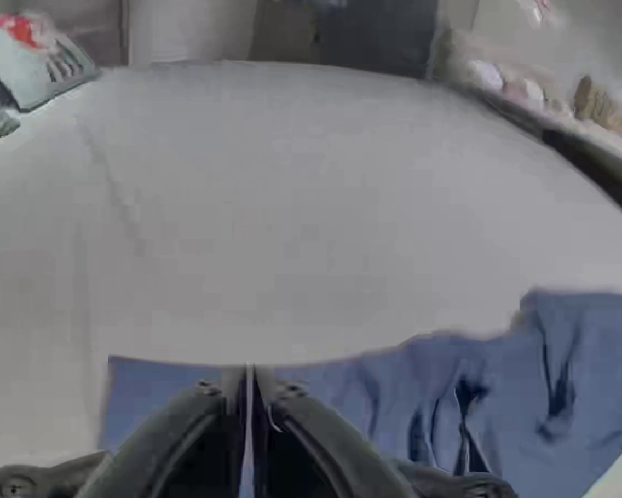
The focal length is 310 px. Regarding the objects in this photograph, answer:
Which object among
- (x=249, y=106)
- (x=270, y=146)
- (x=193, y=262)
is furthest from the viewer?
(x=249, y=106)

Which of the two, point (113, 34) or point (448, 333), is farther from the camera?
point (113, 34)

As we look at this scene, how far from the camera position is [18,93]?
1.628 ft

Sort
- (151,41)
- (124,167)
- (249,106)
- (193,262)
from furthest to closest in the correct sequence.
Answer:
(151,41) > (249,106) > (124,167) > (193,262)

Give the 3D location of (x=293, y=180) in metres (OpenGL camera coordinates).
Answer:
(-0.019, 0.075, -0.337)

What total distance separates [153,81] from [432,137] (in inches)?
30.26

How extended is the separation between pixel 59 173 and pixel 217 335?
1.117 feet

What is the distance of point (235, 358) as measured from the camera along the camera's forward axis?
17.4 cm

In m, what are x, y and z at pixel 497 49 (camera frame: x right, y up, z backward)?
(1.894, 1.861, -2.288)

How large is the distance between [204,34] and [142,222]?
2.644 meters

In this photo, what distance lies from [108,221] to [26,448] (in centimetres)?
21.5

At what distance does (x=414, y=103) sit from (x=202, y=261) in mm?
702

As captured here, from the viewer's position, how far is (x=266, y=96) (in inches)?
24.24

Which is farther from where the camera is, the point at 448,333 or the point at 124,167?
the point at 124,167

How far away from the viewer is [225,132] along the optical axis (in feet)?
1.419

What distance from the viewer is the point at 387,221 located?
29.7cm

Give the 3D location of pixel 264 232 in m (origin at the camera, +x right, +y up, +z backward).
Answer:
(-0.040, 0.014, -0.266)

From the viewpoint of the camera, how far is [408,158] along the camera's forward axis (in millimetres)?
421

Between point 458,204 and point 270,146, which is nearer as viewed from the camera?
point 458,204

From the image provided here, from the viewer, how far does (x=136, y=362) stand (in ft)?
0.521

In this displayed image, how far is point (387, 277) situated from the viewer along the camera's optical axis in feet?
0.787

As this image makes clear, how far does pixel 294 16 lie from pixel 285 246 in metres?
1.874

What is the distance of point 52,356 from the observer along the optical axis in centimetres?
14.7
